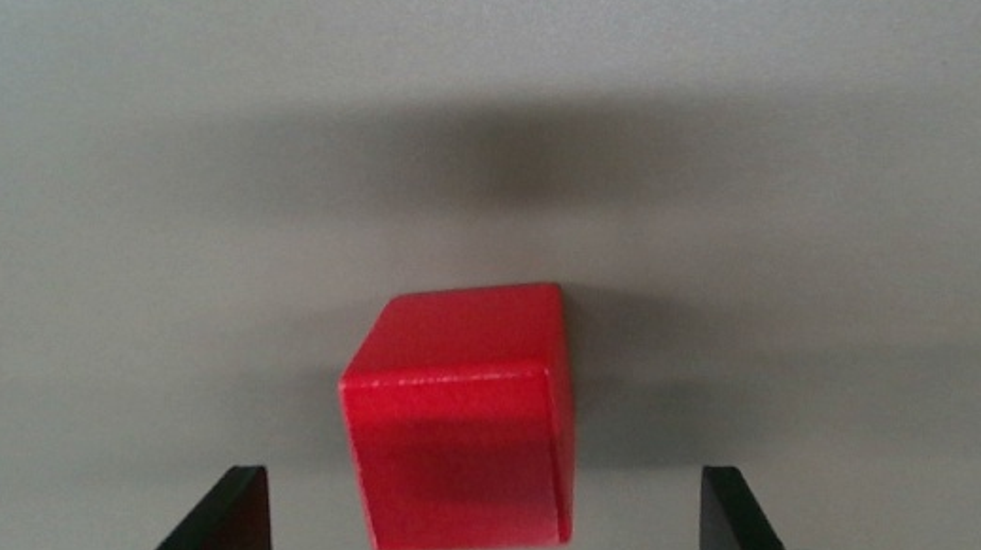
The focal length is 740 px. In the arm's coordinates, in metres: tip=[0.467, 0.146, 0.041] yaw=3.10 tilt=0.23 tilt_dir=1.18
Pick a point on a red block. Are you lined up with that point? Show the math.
Red block: at (460, 420)
Spot straight below the gripper: (488, 479)
Error right in the image ~ -0.006 m
Error up in the image ~ 0.016 m
Image right, in the arm's axes = (cos(yaw), sin(yaw)) = (cos(3.10), sin(3.10)) = (-0.999, 0.042)
Image up, in the arm's axes = (-sin(yaw), cos(yaw)) = (-0.042, -0.999)
Move = error right * image right + error up * image up = -0.006 * (-0.999, 0.042) + 0.016 * (-0.042, -0.999) = (0.005, -0.016) m
New position = tip + move = (0.467, 0.146) + (0.005, -0.016) = (0.472, 0.130) m
Length of the move = sqrt(0.005**2 + (-0.016)**2) = 0.017 m
Lined up (within 0.02 m)? 0.017 < 0.02, so yes
